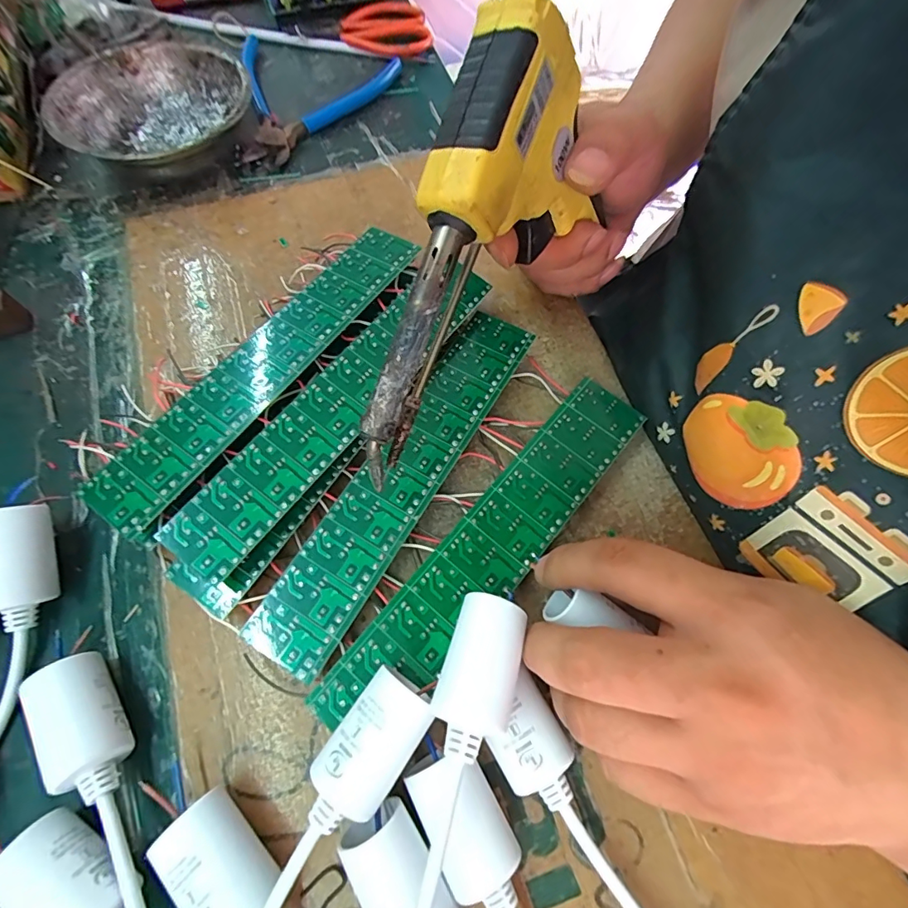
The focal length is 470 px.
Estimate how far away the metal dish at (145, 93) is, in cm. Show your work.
Edges: (40, 101), (250, 101)
Actual size ≈ 14.5 cm
Apparent size = 250 - 40 = 210 px
Depth = focal length * actual size / apparent size = 470 * 14.5 / 210 = 32.5 cm
